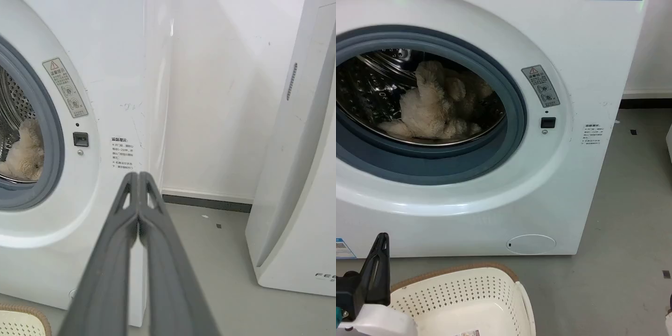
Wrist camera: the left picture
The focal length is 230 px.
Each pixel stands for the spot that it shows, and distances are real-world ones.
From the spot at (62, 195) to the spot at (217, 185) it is 66.1 cm.
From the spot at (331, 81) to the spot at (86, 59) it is 42.9 cm.
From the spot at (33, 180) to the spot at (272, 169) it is 60.6 cm.
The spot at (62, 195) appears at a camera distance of 38.7 cm.
